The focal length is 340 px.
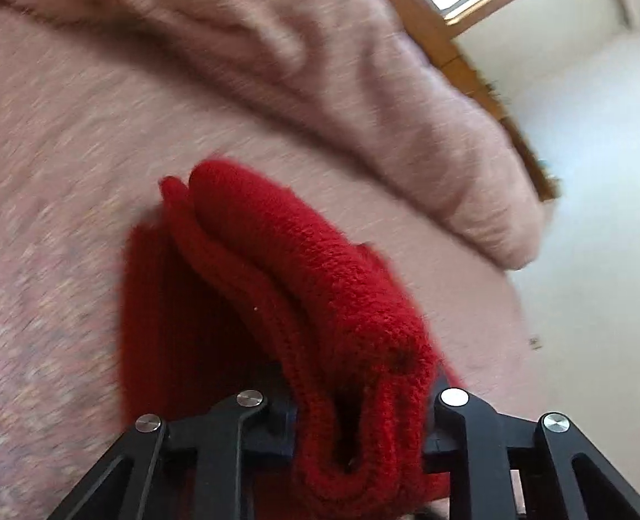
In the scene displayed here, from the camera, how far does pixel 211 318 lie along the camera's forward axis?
223 mm

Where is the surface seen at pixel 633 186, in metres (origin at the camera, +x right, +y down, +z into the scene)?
(1.858, -0.426, 1.348)

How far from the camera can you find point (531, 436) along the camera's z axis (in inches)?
2.55

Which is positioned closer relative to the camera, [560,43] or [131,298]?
[131,298]

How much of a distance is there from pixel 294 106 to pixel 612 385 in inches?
74.20

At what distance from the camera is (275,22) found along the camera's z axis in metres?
0.274

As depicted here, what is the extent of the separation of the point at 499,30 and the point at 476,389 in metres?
2.712

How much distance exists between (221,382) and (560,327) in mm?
1916

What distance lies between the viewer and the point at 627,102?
4.782ft

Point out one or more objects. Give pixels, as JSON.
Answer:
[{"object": "folded red knitted garment", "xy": [298, 318]}, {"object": "pink flowered bed sheet", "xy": [22, 262]}]

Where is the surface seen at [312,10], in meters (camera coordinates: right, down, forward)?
(-0.014, -0.248, 0.275)

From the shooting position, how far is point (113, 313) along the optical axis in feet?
0.581

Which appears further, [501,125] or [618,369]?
[501,125]

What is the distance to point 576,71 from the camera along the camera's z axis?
1851 mm

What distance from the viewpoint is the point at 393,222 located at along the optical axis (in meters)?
0.494

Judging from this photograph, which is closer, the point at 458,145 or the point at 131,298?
the point at 131,298

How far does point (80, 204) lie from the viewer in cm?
18.6

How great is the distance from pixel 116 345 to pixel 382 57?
38.0 cm
